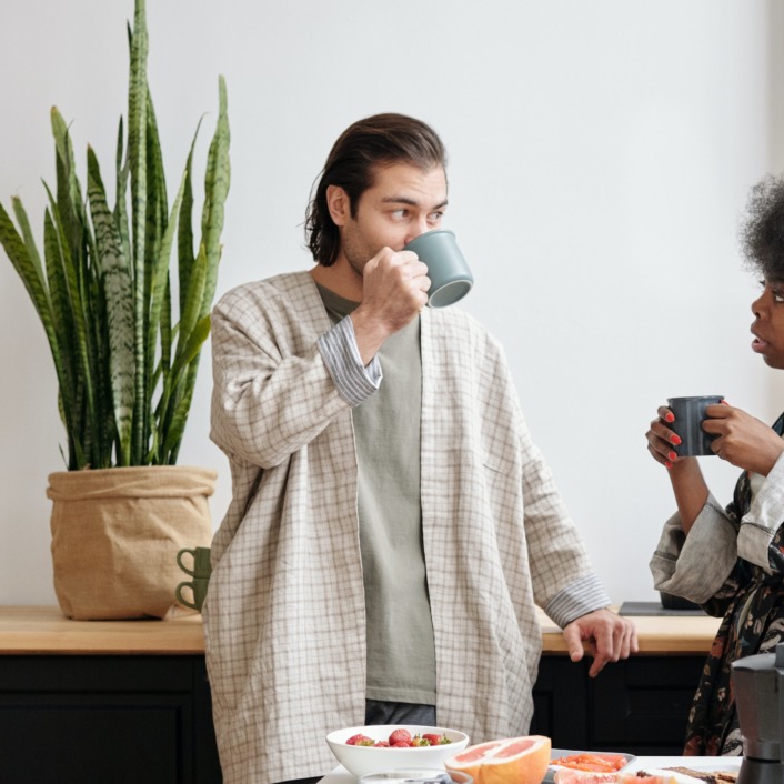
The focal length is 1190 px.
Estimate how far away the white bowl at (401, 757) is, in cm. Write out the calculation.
Edges: (332, 754), (469, 744)
True size ≈ 14.7 cm
Size in pixels = sqrt((469 - 332)^2 + (754 - 744)^2) = 137 px
Depth = focal length * true size / size in pixels = 1190 * 14.7 / 137 = 127.7 cm
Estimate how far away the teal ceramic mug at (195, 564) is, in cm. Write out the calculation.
Edges: (176, 562), (210, 562)
True size ≈ 7.1 cm
Size in pixels = 210 - 176 = 34 px
Depth = focal length * true size / size in pixels = 1190 * 7.1 / 34 = 248.5 cm
